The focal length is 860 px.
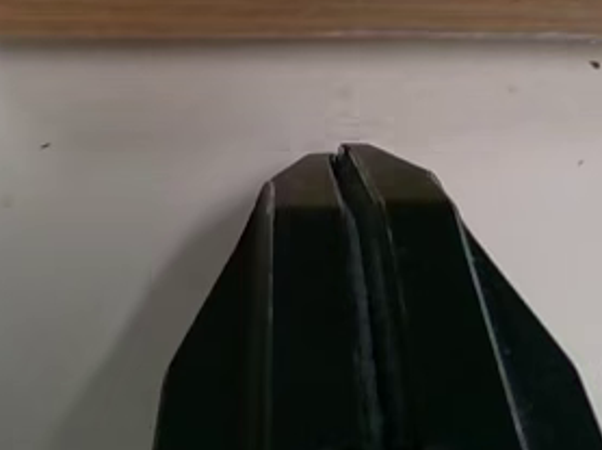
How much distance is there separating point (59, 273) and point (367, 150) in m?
0.037

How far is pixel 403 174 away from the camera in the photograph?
0.084 metres

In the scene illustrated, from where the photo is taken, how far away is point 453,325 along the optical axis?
6.7 centimetres

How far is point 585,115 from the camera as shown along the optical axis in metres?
0.125

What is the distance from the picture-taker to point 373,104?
113mm

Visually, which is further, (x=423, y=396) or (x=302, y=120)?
(x=302, y=120)

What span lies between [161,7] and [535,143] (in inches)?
2.21

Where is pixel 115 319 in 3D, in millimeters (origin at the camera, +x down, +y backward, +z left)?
(10, -97, 21)

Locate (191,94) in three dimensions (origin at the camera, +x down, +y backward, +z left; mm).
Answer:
(-16, -105, 14)

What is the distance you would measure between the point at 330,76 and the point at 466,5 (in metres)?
0.020

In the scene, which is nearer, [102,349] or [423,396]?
[423,396]

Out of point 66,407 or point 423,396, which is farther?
point 66,407

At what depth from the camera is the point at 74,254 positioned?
0.323 ft

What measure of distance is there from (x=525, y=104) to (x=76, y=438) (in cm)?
7.4

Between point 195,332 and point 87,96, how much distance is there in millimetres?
44

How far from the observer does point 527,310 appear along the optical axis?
7.2 cm

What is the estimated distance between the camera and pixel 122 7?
0.094 metres

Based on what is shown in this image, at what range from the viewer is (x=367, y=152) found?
91 millimetres

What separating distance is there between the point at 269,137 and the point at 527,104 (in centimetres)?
4.0

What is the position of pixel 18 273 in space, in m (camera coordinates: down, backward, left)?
(0.005, -0.096, 0.031)

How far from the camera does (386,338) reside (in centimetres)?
6.6
